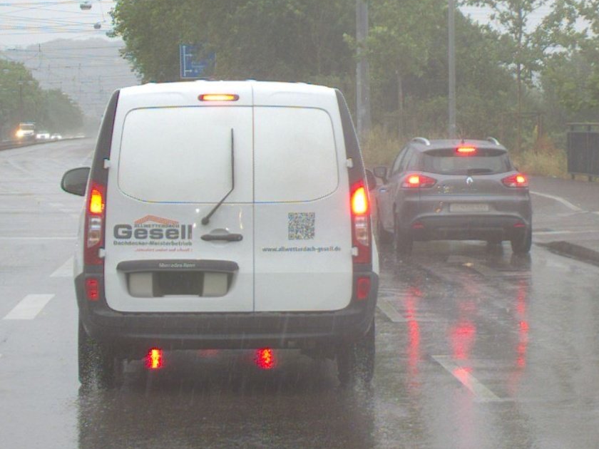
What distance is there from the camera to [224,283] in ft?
44.7

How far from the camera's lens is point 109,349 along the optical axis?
1379 cm

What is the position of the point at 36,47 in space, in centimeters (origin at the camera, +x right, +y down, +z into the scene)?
(-147, -98, 1361)

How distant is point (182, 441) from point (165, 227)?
3.90ft

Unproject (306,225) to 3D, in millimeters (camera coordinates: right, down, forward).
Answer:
(43, 7, 13653)

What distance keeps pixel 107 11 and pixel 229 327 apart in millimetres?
1884

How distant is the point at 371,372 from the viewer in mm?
13786

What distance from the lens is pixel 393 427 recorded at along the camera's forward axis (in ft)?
44.8

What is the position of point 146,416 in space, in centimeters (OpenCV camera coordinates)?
(-86, 107, 1368)

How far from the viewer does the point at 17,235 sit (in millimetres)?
13595

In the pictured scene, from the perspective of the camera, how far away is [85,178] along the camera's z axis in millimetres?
13666

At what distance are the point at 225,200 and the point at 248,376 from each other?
0.99 metres

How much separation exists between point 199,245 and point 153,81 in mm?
970

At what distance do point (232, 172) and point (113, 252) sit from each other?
31.4 inches

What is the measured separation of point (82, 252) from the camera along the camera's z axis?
45.0 feet

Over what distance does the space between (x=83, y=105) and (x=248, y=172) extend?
3.29 feet

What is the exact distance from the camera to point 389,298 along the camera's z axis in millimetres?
13757

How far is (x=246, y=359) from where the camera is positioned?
13673 millimetres
